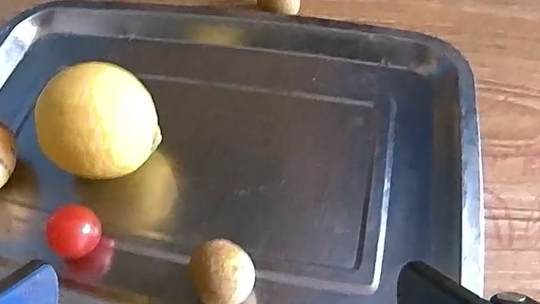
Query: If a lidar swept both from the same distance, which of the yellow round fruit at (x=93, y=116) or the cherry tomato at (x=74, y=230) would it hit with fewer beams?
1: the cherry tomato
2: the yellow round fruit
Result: 1
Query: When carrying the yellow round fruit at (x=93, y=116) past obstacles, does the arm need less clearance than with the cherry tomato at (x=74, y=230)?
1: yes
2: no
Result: 2
